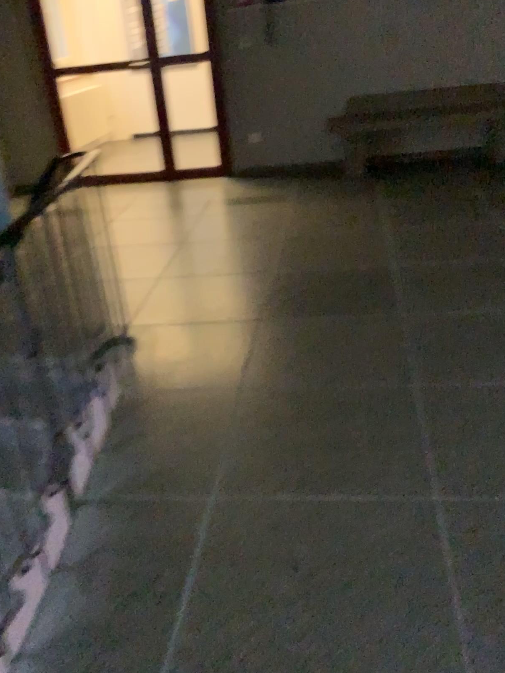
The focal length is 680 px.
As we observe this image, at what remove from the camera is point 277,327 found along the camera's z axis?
325cm

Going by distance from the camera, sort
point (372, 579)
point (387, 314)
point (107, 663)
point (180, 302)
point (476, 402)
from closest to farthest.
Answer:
point (107, 663), point (372, 579), point (476, 402), point (387, 314), point (180, 302)

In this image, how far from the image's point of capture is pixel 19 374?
327 centimetres

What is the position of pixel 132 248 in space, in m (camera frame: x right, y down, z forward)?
(-0.83, -0.61, 4.65)

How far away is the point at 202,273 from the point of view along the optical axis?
13.3 ft

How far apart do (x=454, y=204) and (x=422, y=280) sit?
148cm

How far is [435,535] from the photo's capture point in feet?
6.26

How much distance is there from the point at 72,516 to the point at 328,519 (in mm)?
806

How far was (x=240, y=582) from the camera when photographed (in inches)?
71.5

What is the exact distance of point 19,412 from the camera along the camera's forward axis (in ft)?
10.3

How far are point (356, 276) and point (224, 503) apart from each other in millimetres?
1957

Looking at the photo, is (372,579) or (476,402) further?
(476,402)

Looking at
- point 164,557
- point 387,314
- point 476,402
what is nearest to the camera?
point 164,557

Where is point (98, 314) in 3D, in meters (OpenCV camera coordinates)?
(-0.72, -0.10, 3.13)

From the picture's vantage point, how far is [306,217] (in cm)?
495

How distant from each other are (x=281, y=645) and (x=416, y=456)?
2.80ft

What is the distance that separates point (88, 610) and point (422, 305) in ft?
7.15

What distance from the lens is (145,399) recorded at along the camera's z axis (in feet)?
9.08

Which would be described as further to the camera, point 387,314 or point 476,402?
point 387,314

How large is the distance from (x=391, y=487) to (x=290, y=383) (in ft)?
2.48

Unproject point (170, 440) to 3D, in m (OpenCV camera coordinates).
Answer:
(-0.30, 0.38, 2.47)

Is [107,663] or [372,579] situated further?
[372,579]

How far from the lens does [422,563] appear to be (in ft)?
5.96
